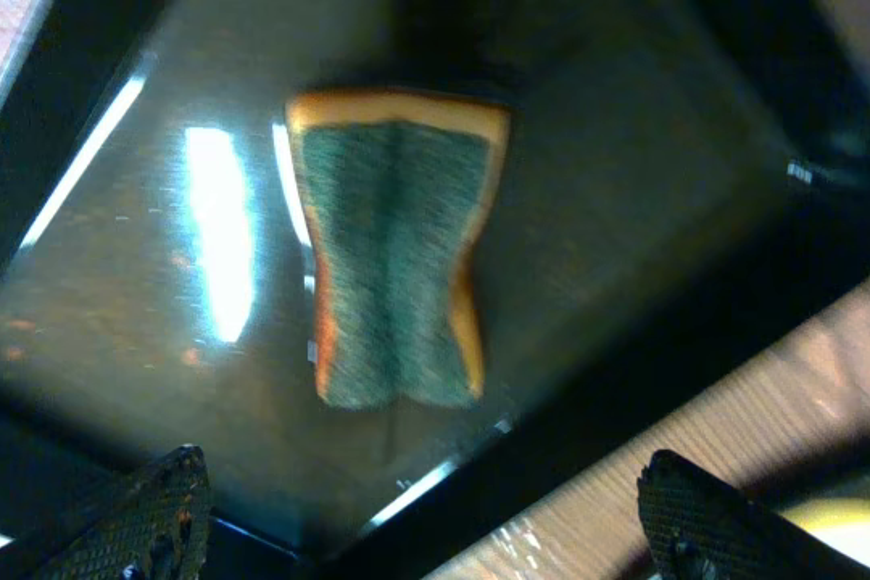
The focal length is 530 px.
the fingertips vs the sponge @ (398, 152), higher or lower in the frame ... lower
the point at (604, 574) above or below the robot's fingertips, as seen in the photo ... below
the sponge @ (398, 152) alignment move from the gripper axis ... left: 0.6 centimetres, up: 4.6 centimetres
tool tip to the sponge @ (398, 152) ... 7.7 centimetres
